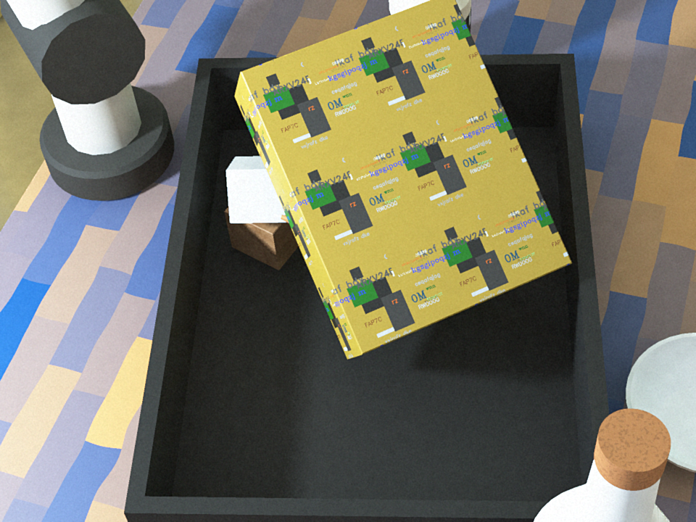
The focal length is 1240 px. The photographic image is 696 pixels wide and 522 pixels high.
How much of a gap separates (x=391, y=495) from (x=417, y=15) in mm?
325

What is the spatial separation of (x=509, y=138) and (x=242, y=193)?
19.7cm

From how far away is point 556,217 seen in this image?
973 millimetres

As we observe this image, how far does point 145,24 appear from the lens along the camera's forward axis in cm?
114.2

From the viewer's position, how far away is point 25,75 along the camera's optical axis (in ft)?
6.67

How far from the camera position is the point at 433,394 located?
34.72 inches

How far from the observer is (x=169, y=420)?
2.745 feet

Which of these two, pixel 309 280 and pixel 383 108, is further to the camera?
pixel 309 280

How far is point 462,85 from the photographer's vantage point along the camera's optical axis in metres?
0.84

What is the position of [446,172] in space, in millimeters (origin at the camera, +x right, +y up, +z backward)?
(66, 59, -827)

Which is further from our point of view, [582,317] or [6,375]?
[6,375]

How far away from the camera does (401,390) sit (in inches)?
34.85

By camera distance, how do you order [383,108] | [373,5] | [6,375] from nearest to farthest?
1. [383,108]
2. [6,375]
3. [373,5]

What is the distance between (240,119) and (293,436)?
0.30 meters

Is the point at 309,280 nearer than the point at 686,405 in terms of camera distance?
No

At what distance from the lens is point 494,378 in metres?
0.89

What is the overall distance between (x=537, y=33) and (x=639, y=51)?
91 mm

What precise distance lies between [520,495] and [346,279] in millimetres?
187

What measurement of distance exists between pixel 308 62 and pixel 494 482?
1.011 ft

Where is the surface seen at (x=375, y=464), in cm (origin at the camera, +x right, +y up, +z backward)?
(1.9, -14.0, -85.1)

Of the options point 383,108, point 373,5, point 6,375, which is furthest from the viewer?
point 373,5

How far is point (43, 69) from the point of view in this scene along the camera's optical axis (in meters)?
0.89

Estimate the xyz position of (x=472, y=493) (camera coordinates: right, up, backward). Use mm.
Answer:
(84, -156, -833)
